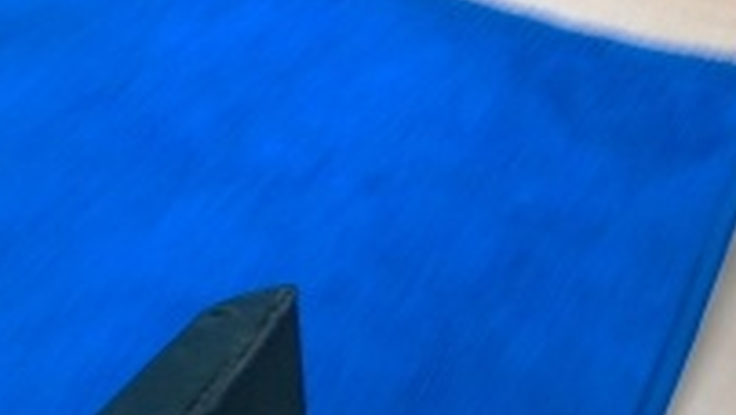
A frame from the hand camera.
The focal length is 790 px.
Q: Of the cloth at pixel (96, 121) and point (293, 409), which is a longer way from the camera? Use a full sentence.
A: Between the cloth at pixel (96, 121) and point (293, 409), the one lying at greater depth is the cloth at pixel (96, 121).
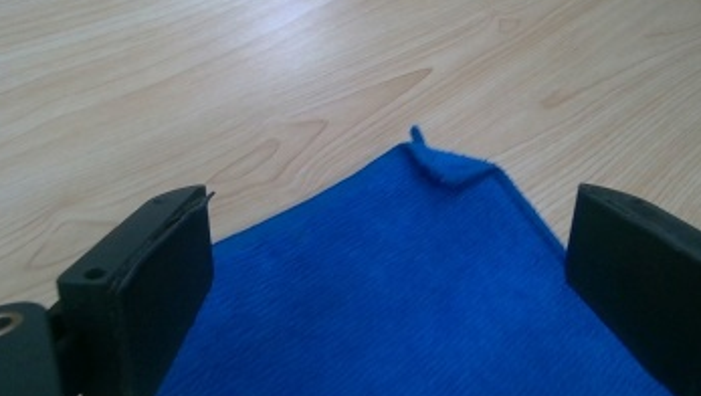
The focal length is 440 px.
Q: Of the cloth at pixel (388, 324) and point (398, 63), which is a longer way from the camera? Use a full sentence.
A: Between the cloth at pixel (388, 324) and point (398, 63), the one lying at greater depth is point (398, 63).
